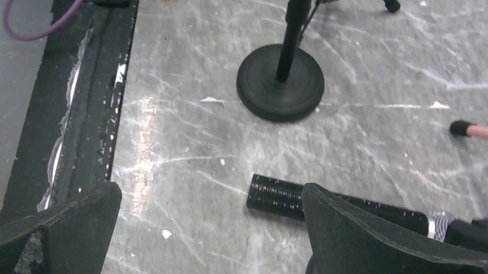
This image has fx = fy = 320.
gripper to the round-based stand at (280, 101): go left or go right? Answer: Right!
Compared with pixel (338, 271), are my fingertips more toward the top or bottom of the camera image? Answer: Top
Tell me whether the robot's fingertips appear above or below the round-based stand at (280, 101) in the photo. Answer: Below
